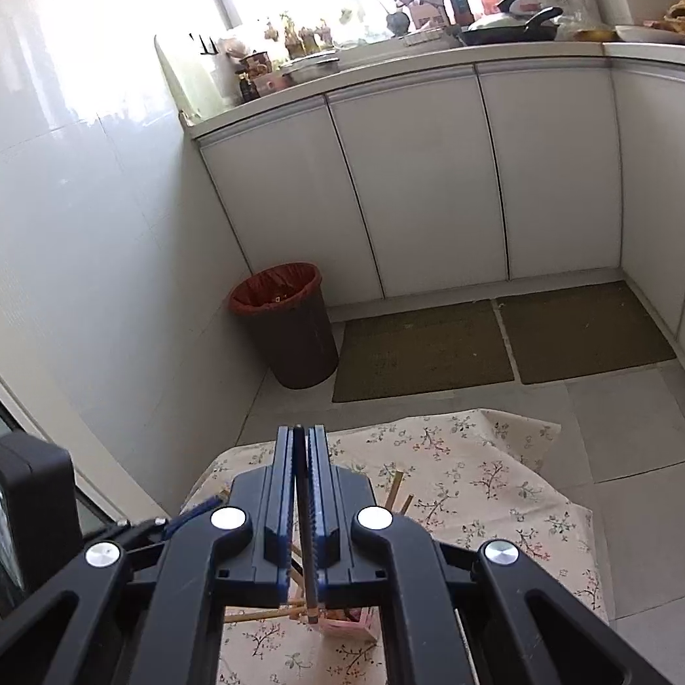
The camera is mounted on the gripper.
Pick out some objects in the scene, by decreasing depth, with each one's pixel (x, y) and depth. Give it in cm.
green floor mat: [462, 345], 110.6 cm
brown trash can: [282, 309], 102.4 cm
green floor mat: [585, 331], 95.9 cm
black frying pan: [518, 31], 74.1 cm

